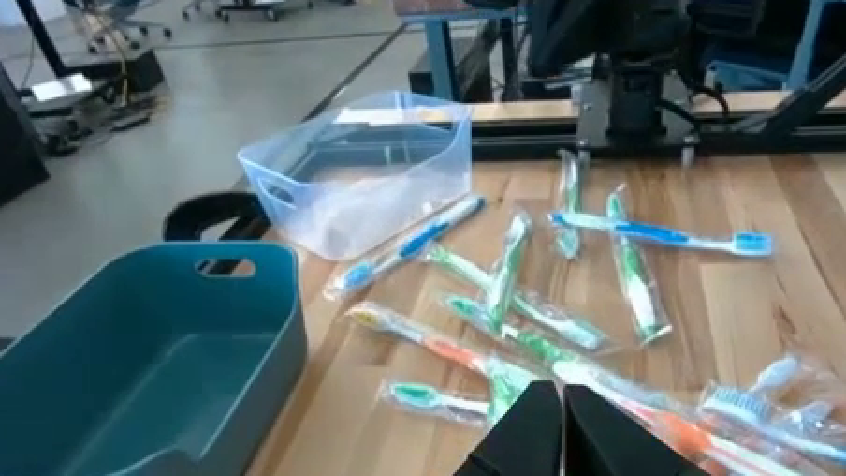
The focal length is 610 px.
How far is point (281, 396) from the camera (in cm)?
40.2
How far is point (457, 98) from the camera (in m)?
1.810
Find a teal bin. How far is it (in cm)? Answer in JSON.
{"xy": [96, 441], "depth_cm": 39.1}
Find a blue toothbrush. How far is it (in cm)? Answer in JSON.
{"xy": [749, 244], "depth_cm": 49.0}
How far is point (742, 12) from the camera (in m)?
0.334
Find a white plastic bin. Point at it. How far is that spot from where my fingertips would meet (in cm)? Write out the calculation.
Where the fingertips would meet: at (561, 422), depth ≈ 11.0 cm
White plastic bin: at (345, 205), depth ≈ 52.9 cm
Ahead = object depth - fingertip depth = 52.9 - 11.0 = 41.9 cm
Right of the fingertips ≈ -14.9 cm
Down from the fingertips ≈ -11.6 cm
Straight-line distance = sqrt(ahead^2 + right^2 + down^2) = sqrt(41.9^2 + (-14.9)^2 + (-11.6)^2) = 46.0 cm
